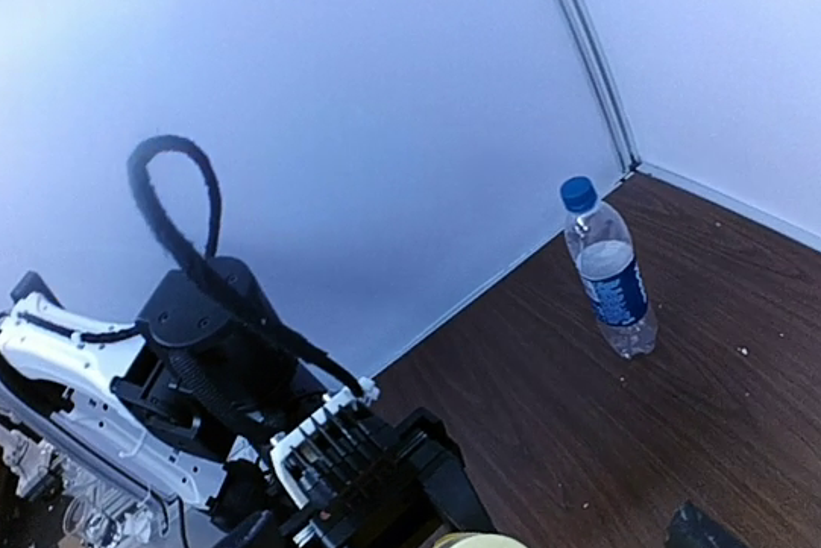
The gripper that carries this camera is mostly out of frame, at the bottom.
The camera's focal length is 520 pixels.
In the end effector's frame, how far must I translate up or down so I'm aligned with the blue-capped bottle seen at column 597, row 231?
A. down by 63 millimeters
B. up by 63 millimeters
A. down by 63 millimeters
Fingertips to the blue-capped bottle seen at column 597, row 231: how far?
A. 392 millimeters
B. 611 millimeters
A. 392 millimeters
